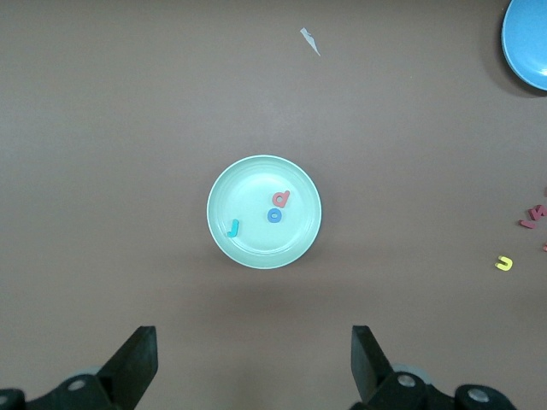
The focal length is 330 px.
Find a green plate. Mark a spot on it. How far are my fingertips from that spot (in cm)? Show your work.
Where the fingertips would meet: at (255, 333), depth: about 16.4 cm
Green plate: at (255, 183), depth: about 58.4 cm
Forward = object depth - fingertip depth = 58.4 - 16.4 = 42.0 cm
Right of the fingertips: about -2.5 cm
Down from the fingertips: about -10.7 cm
Total distance = sqrt(forward^2 + right^2 + down^2) = sqrt(42.0^2 + (-2.5)^2 + (-10.7)^2) = 43.4 cm
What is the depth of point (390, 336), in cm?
61.3
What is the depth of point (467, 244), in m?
0.594
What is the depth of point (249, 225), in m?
0.592
